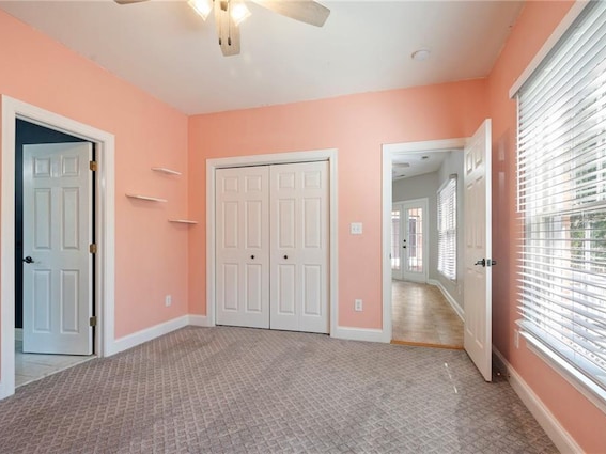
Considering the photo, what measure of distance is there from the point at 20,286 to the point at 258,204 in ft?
9.58

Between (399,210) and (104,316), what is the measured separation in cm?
695

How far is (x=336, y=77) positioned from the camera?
298 centimetres

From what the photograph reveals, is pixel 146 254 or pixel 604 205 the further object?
pixel 146 254

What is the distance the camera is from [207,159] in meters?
3.87

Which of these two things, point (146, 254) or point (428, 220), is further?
point (428, 220)

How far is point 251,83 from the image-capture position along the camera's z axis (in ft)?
10.2

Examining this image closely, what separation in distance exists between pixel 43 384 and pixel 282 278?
2254 millimetres

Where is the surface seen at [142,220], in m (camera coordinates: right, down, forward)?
(-1.72, -0.07, 3.26)

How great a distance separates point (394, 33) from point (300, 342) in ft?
9.67

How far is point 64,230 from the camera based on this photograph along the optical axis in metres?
2.90

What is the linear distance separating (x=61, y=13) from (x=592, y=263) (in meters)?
3.53

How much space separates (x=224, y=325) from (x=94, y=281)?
1.54 m

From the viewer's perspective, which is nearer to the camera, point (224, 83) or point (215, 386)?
point (215, 386)

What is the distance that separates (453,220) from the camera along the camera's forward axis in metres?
5.16

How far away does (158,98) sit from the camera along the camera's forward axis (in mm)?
3459

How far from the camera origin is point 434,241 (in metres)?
7.01

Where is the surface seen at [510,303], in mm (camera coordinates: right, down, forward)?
(1587, 589, 2301)

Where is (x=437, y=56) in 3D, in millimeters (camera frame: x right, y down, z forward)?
(1169, -1481, 2613)

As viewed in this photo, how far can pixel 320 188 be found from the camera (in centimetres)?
349

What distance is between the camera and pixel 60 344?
2.88 metres

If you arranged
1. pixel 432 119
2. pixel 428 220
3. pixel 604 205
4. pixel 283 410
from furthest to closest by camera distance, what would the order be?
pixel 428 220 → pixel 432 119 → pixel 283 410 → pixel 604 205

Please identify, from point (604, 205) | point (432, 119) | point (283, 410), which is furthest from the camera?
point (432, 119)
